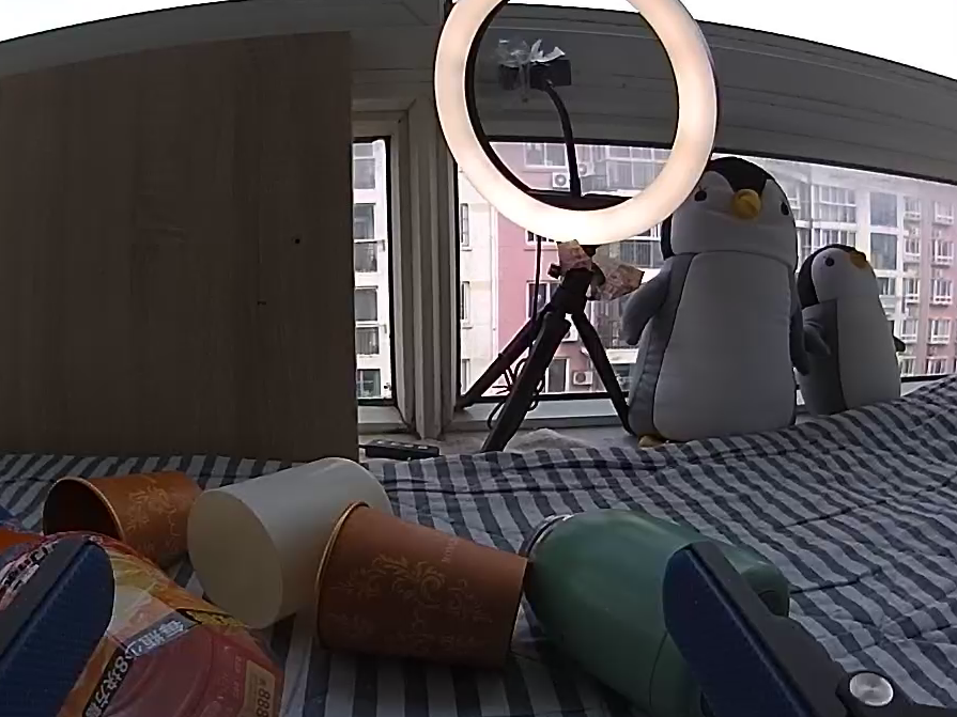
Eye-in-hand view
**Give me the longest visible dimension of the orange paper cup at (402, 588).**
roughly 8.6cm

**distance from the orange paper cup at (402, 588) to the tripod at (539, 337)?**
roughly 35.6cm

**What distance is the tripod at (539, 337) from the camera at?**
roughly 57.7cm

